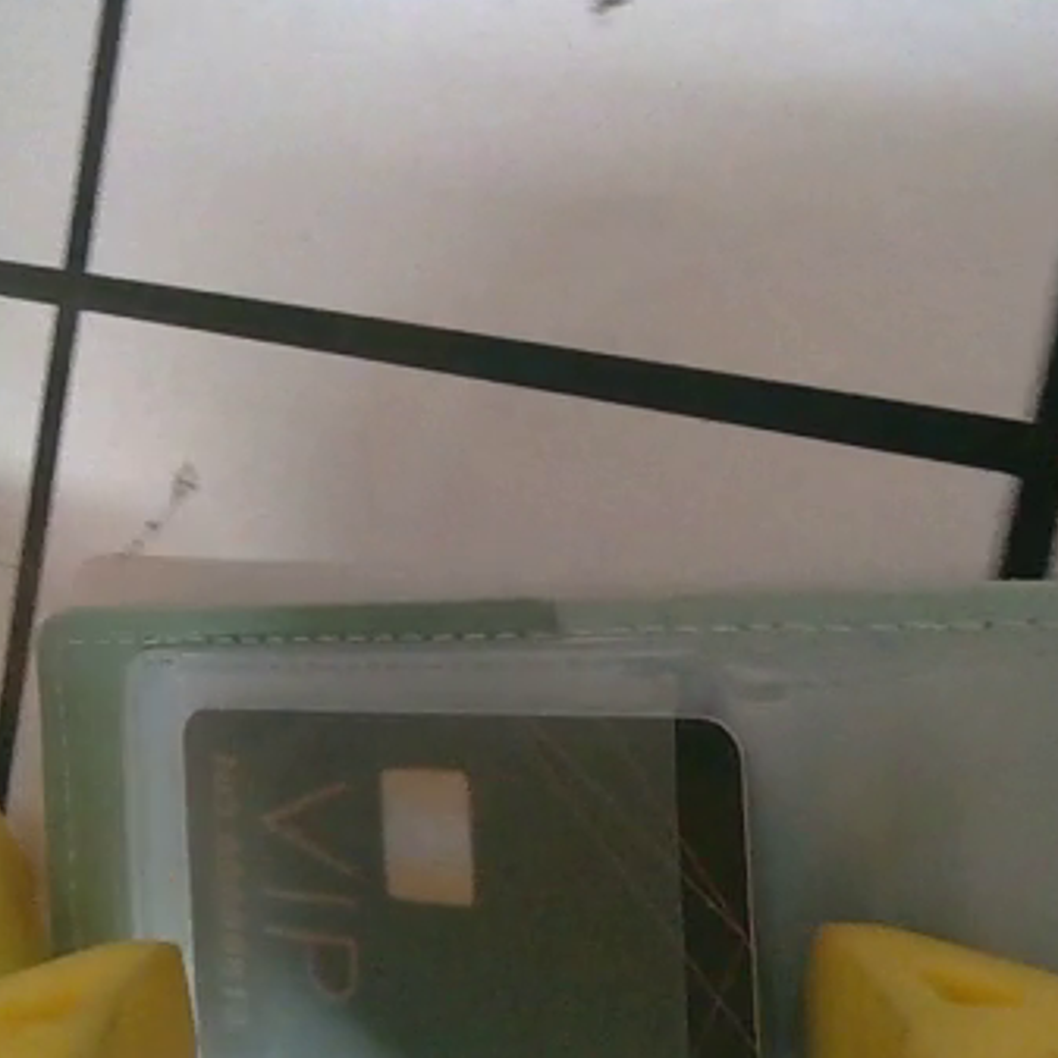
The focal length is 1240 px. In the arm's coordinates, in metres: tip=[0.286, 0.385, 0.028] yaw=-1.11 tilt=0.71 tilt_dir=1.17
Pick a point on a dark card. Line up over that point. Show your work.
Dark card: pixel (472, 999)
Spot straight below the gripper: (558, 965)
Gap right in the image ≈ -0.008 m
Gap up in the image ≈ -0.004 m
Image right, in the arm's axes = (cos(yaw), sin(yaw)) = (cos(-1.11), sin(-1.11)) = (0.445, -0.896)
Image up, in the arm's axes = (-sin(yaw), cos(yaw)) = (0.896, 0.445)
Move = gap right × image right + gap up × image up = -0.008 × (0.445, -0.896) + (-0.004) × (0.896, 0.445) = (-0.007, 0.005) m
Goal = tip + move = (0.286, 0.385) + (-0.007, 0.005) = (0.279, 0.390) m
Distance to move = √((-0.007)² + 0.005²) = 0.009 m
Lined up to begin with (within 0.02 m)? 0.009 < 0.02, so yes
